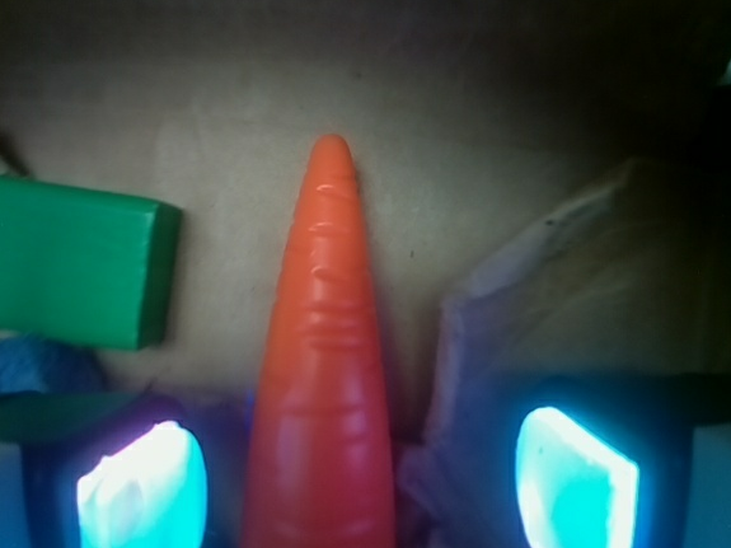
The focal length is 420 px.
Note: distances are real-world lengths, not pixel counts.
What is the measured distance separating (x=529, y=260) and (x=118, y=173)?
0.302ft

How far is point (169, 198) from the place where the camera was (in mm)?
90

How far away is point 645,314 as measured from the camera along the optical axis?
9.0 centimetres

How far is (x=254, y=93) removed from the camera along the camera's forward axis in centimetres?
9.0

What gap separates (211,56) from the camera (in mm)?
89

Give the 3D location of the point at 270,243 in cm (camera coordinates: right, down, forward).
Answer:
(-2.1, -0.7, 9.1)

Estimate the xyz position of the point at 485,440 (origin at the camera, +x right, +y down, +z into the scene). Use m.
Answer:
(0.026, 0.035, 0.090)

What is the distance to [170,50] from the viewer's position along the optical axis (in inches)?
3.49

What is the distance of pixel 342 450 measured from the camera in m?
0.069

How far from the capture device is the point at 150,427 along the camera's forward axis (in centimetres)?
6.4

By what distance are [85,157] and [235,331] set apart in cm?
5.3

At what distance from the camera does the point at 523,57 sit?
91 mm

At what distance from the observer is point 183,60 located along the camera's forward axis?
8.9 centimetres

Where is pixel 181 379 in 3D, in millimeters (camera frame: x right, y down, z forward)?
(-41, 24, 90)

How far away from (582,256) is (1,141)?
13.5cm

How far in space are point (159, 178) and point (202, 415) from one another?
0.176ft

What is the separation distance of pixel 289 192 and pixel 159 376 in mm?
50

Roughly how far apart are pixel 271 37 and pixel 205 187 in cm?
3.6
